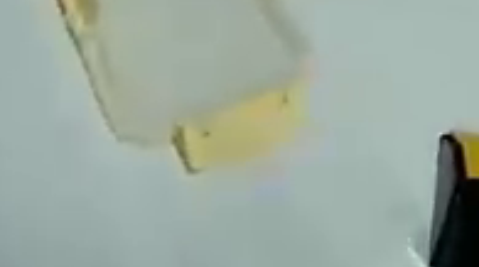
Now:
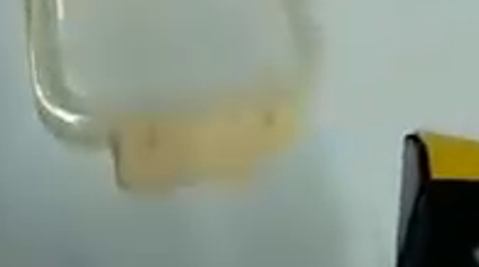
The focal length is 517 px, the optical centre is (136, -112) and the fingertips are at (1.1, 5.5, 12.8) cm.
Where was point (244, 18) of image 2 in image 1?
[247, 36]
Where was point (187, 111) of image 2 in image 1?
[219, 108]
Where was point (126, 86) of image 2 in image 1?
[173, 99]
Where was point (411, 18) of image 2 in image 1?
[373, 17]
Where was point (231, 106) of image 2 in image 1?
[254, 98]
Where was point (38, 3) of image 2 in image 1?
[94, 49]
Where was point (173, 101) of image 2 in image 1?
[209, 106]
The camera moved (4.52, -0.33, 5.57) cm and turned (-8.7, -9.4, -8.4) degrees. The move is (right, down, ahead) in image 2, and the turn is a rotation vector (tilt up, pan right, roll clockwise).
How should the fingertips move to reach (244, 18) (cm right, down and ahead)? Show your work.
Same point in image 1: (247, 36)
Lens distortion: small
With the camera's turn undone = (247, 36) rotated by (8.7, 9.4, 8.4) degrees = (316, -20)
Shift in x = 316 - 244 = 72 px
Pixels from centre = 316 - 136 = 180 px
Depth = (focal length * move right - pixels from centre * move ahead) / shift = (517 * 4.52 - 180 * 5.57) / 72 = (2336.84 - 1002.6) / 72 = 1334.24 / 72 = 18.5 cm
Right of the camera ≈ 4.0 cm
Down from the camera ≈ 4.9 cm
From the fingertips = (right, down, depth) - fingertips = (4.0, 4.9, 18.5) - (1.1, 5.5, 12.8) = (2.9, -0.6, 5.7) cm
Between the fingers? no
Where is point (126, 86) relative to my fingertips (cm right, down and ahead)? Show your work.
Same point in image 1: (173, 99)
Lens distortion: noticeable, but triangulation still works here
With the camera's turn undone = (173, 99) rotated by (8.7, 9.4, 8.4) degrees = (231, 25)
Shift in x = 231 - 126 = 105 px
Pixels from centre = 231 - 136 = 95 px
Depth = (focal length * move right - pixels from centre * move ahead) / shift = (517 * 4.52 - 95 * 5.57) / 105 = (2336.84 - 529.15) / 105 = 1807.69 / 105 = 17.2 cm
Right of the camera ≈ -0.3 cm
Down from the camera ≈ 7.0 cm
From the fingertips = (right, down, depth) - fingertips = (-0.3, 7.0, 17.2) - (1.1, 5.5, 12.8) = (-1.4, 1.5, 4.4) cm
Between the fingers? no
